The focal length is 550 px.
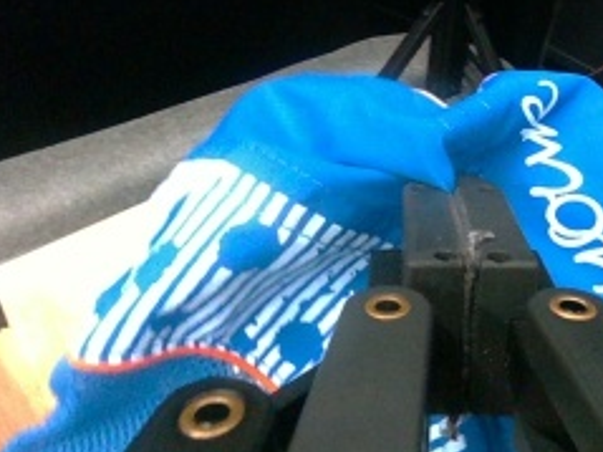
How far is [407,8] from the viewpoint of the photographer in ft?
4.821

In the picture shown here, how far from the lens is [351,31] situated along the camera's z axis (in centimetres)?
144.1

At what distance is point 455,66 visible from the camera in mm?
1478

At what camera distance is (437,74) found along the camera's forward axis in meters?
1.510

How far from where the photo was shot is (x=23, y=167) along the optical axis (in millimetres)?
1309

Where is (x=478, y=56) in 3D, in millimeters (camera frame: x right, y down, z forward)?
(482, -463, 1424)

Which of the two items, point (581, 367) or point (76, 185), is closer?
point (581, 367)

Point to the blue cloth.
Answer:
(389, 132)

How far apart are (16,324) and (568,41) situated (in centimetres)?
137.5

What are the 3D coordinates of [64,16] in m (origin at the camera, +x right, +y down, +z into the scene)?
(-0.447, -0.402, 1.110)

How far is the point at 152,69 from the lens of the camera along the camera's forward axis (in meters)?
1.267

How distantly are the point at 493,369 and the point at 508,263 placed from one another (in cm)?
1.7

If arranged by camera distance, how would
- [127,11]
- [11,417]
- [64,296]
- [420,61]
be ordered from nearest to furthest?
1. [11,417]
2. [64,296]
3. [127,11]
4. [420,61]

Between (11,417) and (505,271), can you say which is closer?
(505,271)

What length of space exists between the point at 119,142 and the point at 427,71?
33.41 inches

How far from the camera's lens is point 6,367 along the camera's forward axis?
401mm

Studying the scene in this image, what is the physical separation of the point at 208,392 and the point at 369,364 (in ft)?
0.061

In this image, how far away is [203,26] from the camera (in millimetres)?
1248
